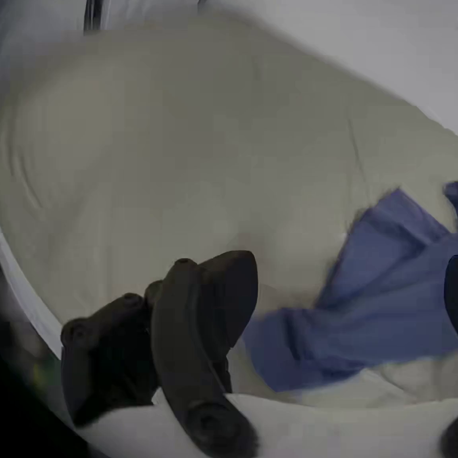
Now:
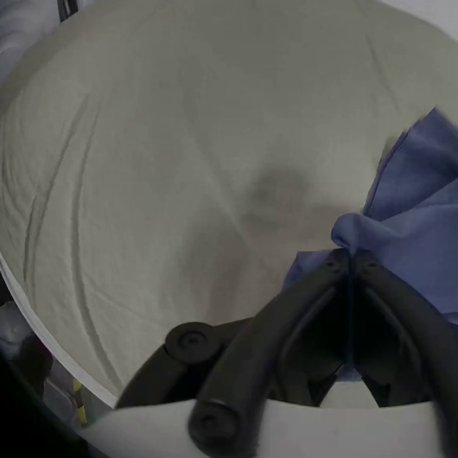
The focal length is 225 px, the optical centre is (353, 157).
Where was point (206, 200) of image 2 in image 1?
[224, 243]
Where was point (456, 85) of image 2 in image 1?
[420, 166]
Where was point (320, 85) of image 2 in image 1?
[307, 168]
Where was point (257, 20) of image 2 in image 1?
[262, 103]
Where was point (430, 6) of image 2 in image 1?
[408, 88]
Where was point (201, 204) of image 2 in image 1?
[220, 245]
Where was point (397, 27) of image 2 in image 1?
[375, 111]
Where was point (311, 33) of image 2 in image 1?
[303, 119]
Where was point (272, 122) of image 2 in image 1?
[272, 194]
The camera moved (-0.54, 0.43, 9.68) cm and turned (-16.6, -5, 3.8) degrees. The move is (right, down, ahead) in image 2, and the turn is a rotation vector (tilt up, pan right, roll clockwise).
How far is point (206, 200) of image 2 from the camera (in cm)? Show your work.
In image 1: (224, 243)
Lens distortion: too large to triangulate
Depth by eye ≈ 15.0 cm
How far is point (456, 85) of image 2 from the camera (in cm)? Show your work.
In image 1: (420, 166)
Lens distortion: too large to triangulate
Depth by eye ≈ 44.9 cm
